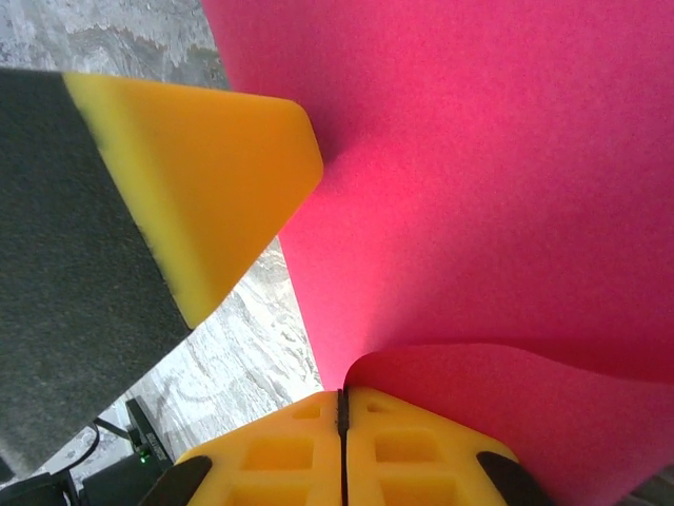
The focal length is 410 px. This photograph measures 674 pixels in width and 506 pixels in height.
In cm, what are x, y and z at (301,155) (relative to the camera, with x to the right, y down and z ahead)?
(-0.7, -1.8, 7.5)

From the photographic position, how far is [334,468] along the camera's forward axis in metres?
0.060

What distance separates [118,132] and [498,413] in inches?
2.68

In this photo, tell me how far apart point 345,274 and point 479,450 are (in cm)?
4.2

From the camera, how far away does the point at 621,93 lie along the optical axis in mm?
44

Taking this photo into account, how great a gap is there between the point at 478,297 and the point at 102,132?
5.7 cm

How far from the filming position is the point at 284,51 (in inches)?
3.41

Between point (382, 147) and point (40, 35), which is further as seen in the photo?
point (40, 35)

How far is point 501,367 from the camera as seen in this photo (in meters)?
0.064

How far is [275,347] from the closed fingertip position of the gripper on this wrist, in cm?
4.4

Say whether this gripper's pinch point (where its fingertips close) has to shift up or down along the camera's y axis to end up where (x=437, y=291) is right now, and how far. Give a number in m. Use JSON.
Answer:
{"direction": "up", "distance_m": 0.029}

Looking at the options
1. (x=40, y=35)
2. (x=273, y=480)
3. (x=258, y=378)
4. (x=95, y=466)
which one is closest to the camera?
(x=273, y=480)

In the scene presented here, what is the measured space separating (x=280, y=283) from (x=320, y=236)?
0.030 meters

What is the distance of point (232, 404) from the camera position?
18.3 centimetres

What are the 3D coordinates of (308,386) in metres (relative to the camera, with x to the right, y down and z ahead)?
(-0.009, 0.039, 0.121)

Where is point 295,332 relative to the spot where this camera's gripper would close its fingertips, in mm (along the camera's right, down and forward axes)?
(-13, -13, 25)

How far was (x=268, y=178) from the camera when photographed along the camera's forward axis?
67 millimetres

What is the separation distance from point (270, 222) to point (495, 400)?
47mm

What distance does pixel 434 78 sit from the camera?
2.39 inches

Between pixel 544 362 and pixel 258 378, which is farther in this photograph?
pixel 258 378

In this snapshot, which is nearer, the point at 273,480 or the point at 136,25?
the point at 273,480

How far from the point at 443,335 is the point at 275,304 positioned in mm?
63

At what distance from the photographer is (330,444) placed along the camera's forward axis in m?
0.067

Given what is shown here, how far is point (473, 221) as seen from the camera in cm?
6.2

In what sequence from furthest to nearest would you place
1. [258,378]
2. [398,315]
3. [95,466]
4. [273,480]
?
1. [95,466]
2. [258,378]
3. [398,315]
4. [273,480]

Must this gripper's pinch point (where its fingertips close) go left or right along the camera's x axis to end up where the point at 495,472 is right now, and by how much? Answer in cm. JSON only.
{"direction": "right", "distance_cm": 2.1}

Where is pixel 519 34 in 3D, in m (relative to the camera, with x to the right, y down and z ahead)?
(0.022, -0.027, 0.050)
